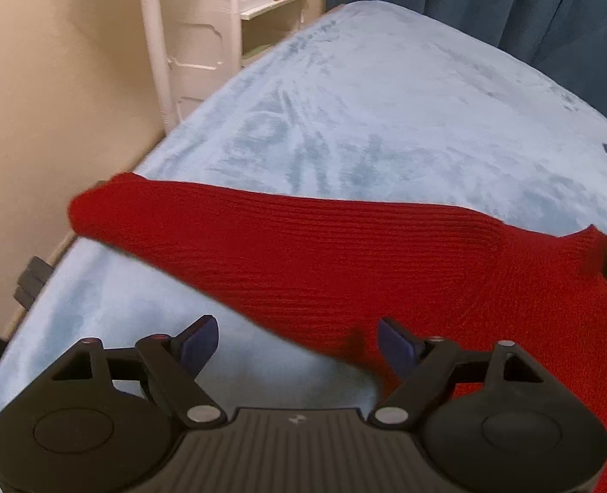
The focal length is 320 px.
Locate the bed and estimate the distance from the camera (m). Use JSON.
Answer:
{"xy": [373, 108], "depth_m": 0.383}

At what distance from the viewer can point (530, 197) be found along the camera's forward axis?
0.332 m

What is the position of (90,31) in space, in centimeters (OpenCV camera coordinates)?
(-45.5, -46.3, 45.0)

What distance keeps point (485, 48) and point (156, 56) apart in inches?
33.84

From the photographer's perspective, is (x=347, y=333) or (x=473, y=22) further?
(x=473, y=22)

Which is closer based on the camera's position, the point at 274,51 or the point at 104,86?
the point at 274,51

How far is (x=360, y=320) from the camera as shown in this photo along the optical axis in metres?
0.199

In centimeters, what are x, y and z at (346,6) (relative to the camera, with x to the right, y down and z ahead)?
(12.0, -66.6, 69.7)

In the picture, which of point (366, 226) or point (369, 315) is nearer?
point (369, 315)

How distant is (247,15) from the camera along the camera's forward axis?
0.580 meters

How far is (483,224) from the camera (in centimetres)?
24.8

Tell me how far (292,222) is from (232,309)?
0.258 feet

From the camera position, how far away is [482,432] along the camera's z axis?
50mm

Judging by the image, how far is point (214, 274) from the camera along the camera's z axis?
0.690 ft

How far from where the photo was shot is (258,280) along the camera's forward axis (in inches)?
8.24

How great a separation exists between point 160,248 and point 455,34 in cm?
95.0

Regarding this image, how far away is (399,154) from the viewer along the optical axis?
334 mm

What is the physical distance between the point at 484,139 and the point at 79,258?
51.2cm
